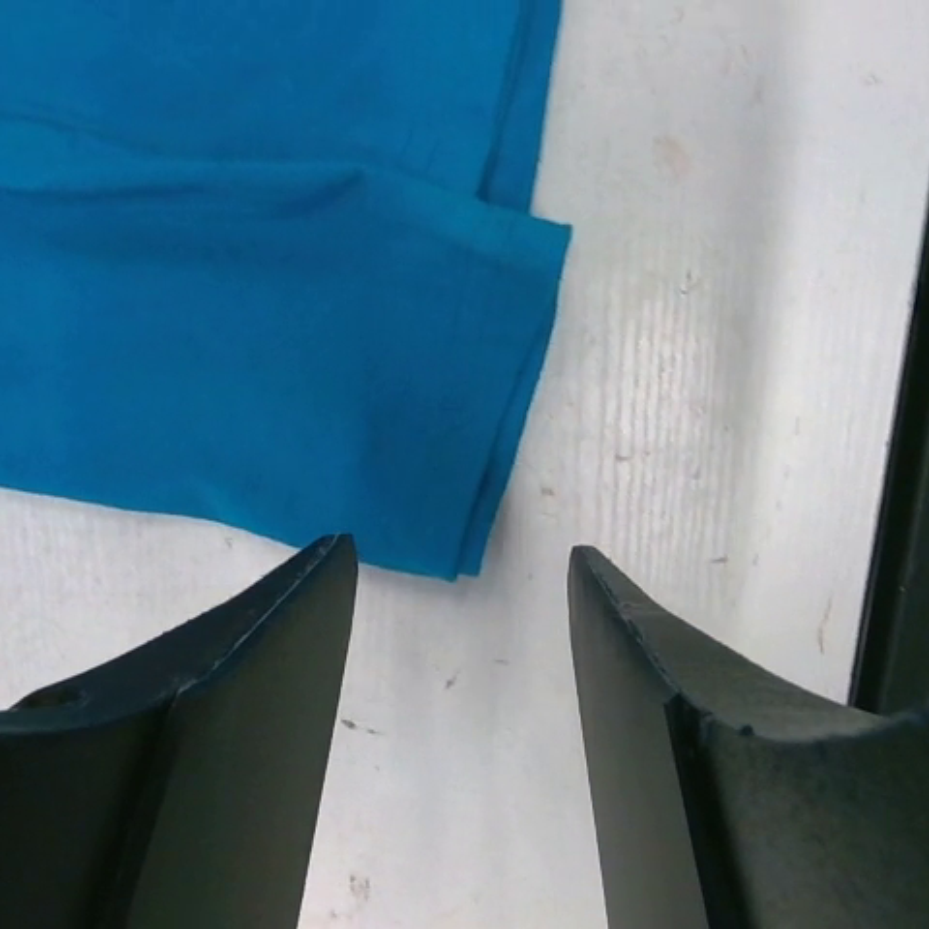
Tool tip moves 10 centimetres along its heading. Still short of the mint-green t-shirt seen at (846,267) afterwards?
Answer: I'd need a view that shows the mint-green t-shirt, and this one doesn't.
By how much, and which way, is the bright blue t-shirt seen at (200,329) off to the side of the gripper?
Answer: To be in line with the bright blue t-shirt seen at (200,329), the fingertips should slide 6.7 centimetres to the left.
